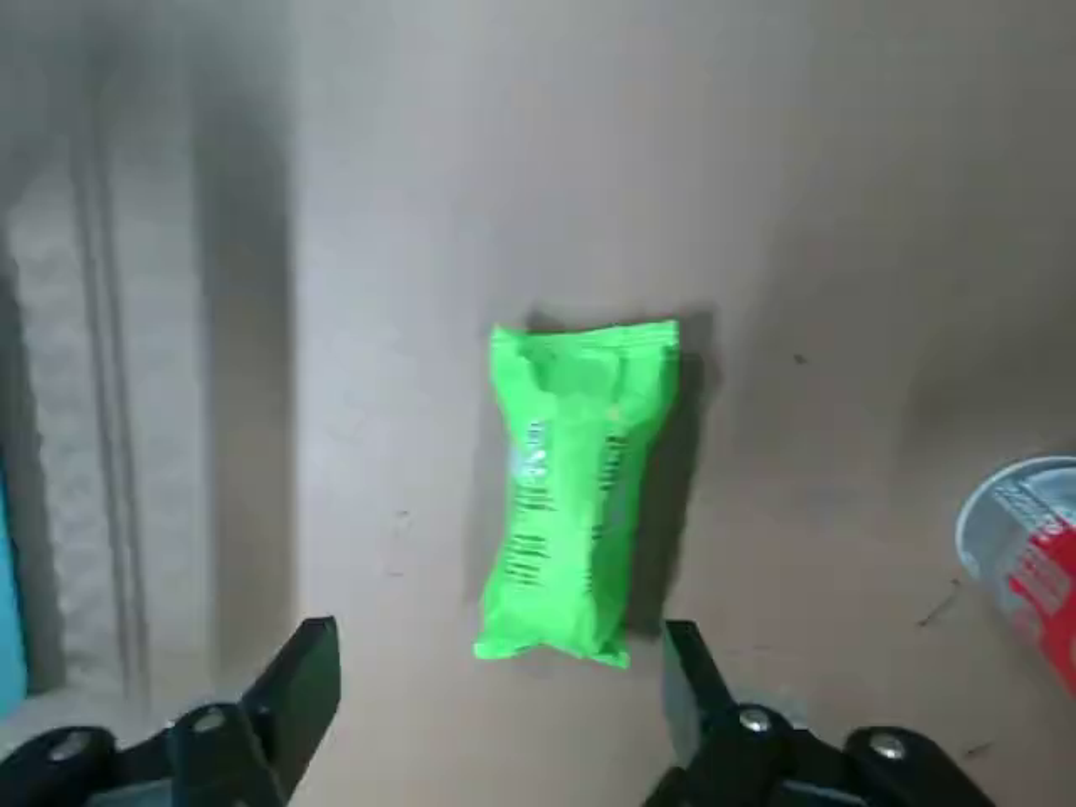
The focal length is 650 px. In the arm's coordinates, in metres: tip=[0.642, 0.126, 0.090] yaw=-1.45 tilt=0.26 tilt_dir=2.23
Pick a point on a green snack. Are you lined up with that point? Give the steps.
Green snack: pixel (584, 399)
Going straight down, the gripper lands at: (550, 541)
Error right in the picture ≈ 0.009 m
Error up in the picture ≈ 0.044 m
Picture right, in the arm's axes = (cos(yaw), sin(yaw)) = (cos(-1.45), sin(-1.45)) = (0.121, -0.993)
Picture up, in the arm's axes = (-sin(yaw), cos(yaw)) = (0.993, 0.121)
Move = error right × picture right + error up × picture up = 0.009 × (0.121, -0.993) + 0.044 × (0.993, 0.121) = (0.045, -0.004) m
New position = tip + move = (0.642, 0.126) + (0.045, -0.004) = (0.687, 0.122) m
Length of the move = √(0.045² + (-0.004)²) = 0.045 m
Lined up (within 0.02 m)? 0.045 ≥ 0.02, so no
